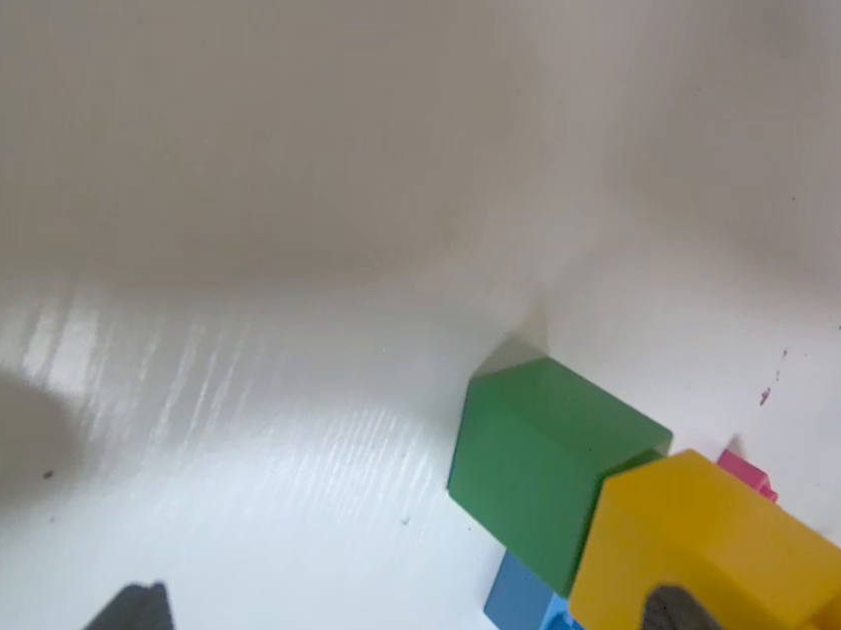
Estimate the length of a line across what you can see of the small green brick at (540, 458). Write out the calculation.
Real size ≈ 4.1 cm
Endpoints: (490, 532), (592, 383)
Size in the image = √((592 - 490)² + (532 - 383)²) = 181 px
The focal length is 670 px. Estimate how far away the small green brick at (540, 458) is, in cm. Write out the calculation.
Depth = focal length · real size / size in the image = 670 · 4.1 / 181 = 15.2 cm
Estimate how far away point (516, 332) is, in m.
0.167
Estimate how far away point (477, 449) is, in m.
0.161
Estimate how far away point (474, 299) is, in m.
0.152
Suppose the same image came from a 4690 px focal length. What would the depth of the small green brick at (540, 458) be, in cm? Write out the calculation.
Depth = focal length · real size / size in the image = 4690 · 4.1 / 181 = 106.2 cm
